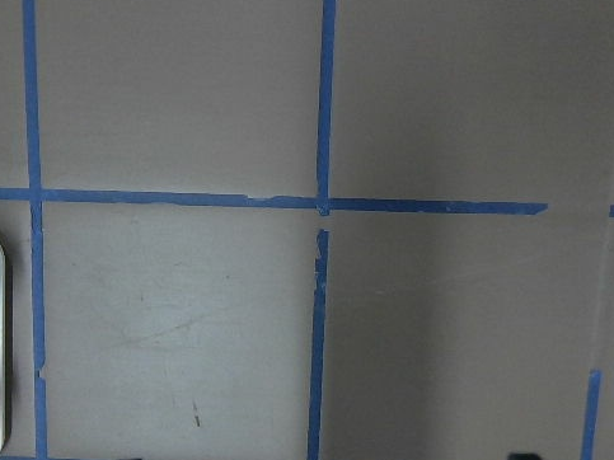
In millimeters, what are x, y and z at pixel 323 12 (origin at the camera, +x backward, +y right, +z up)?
(-473, 13, 172)

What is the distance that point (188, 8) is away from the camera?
1.538 feet

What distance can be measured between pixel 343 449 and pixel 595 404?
0.729 feet

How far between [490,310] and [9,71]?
44.3 centimetres

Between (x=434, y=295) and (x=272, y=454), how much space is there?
19.9cm

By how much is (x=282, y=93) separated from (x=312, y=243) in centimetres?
12.4

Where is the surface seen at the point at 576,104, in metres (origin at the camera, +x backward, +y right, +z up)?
(-0.488, 0.217, 0.101)

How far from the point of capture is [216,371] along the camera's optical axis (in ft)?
1.646

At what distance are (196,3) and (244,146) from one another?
118 mm

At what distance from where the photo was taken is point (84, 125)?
0.475 meters

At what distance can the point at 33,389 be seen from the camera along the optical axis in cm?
49.8

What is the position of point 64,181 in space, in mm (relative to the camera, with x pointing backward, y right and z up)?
(-480, -201, 41)

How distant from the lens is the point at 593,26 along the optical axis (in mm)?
482

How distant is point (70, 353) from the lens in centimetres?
49.6

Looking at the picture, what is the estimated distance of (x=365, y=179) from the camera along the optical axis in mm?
489

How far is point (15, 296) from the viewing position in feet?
1.602

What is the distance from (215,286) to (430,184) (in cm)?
19.8

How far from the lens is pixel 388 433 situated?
0.513 meters
